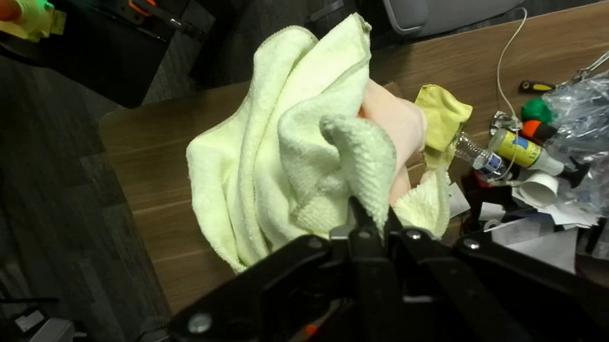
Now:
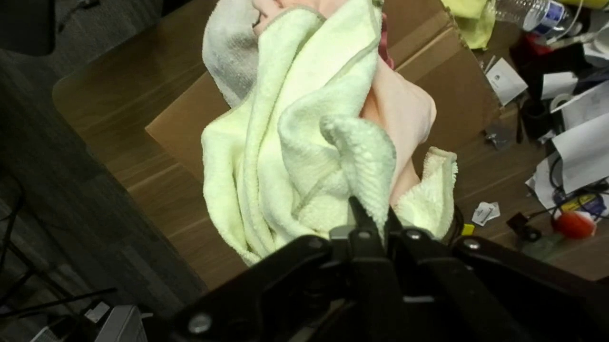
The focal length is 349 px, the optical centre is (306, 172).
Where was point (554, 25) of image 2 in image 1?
[494, 170]
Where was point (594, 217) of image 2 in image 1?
hidden
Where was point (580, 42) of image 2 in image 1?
[510, 186]
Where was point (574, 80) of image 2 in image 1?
[504, 211]
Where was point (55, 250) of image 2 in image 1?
[10, 247]
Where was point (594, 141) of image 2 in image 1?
hidden
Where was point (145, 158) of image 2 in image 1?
[159, 190]
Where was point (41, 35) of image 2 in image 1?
[137, 95]
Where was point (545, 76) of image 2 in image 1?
[484, 203]
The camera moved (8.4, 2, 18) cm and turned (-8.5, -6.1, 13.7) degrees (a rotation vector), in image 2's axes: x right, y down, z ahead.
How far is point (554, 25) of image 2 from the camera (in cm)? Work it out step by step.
In image 1: (494, 170)
Lens distortion: small
Corrected for the turn = (494, 170) rotated by (8.5, 6.1, -13.7) degrees = (537, 63)
Disparity in y = 63 − 25 = 38 px
Pixels from centre = 63 − 172 = -109 px
Depth = (focal length × move down − pixels from centre × move ahead) / disparity = (349 × 2 − (-109) × 18) / 38 = (698 − (-1962)) / 38 = 2660 / 38 = 70.0 cm
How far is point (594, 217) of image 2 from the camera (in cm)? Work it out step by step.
In image 1: hidden, so can't triangulate
Estimated depth ≈ 92.6 cm
